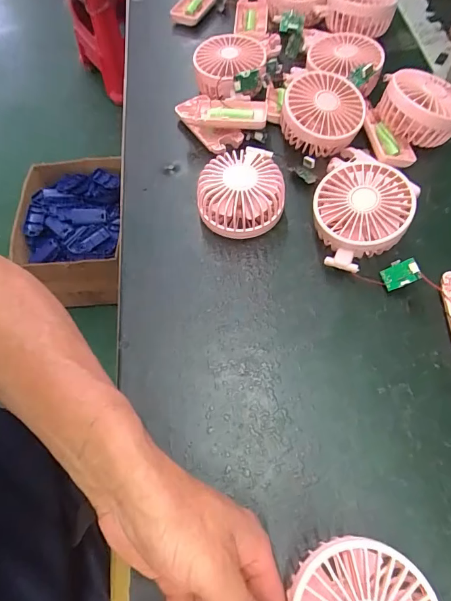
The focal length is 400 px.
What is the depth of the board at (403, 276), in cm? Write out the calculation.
Endpoints: (382, 282), (418, 265)
Real size ≈ 3.6 cm
Size in the image = √((418 - 382)² + (282 - 265)²) = 40 px
Distance from the camera = focal length · real size / size in the image = 400 · 3.6 / 40 = 36.0 cm
